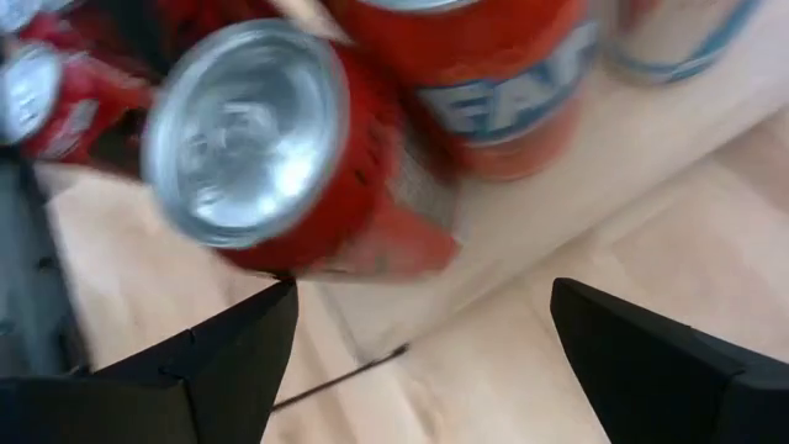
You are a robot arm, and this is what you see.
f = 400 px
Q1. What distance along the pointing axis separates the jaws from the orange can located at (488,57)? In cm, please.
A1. 0.6

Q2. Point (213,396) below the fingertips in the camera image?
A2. yes

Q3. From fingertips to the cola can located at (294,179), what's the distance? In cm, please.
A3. 4.8

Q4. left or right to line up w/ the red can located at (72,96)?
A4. left

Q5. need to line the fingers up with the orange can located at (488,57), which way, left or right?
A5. right

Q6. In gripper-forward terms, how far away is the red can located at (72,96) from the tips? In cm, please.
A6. 12.1

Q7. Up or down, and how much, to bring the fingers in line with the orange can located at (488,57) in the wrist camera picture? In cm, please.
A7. up: 6.0

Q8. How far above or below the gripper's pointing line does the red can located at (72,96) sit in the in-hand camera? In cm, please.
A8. up: 4.6

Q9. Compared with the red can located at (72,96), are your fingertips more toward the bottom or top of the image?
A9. bottom

